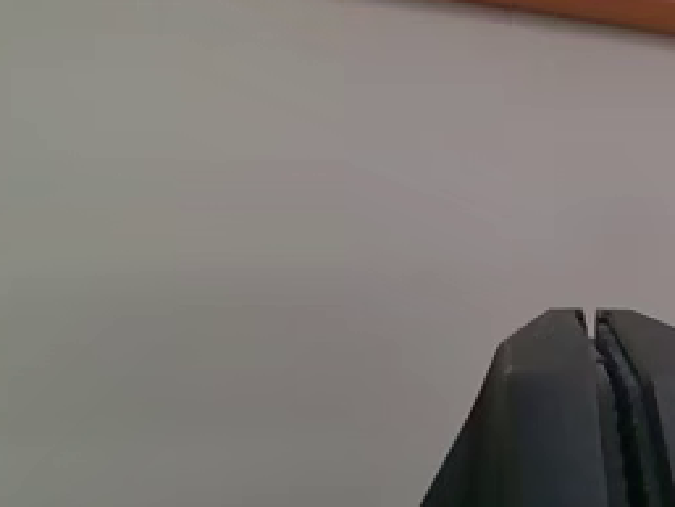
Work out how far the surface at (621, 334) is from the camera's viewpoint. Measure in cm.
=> 8.3 centimeters
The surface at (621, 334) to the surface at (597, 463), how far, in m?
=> 0.018 meters
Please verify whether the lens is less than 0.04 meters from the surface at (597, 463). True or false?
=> False
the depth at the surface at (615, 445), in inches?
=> 2.8 inches
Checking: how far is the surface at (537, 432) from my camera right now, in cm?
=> 7.1 centimeters
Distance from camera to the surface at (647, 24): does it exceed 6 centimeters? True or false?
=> True
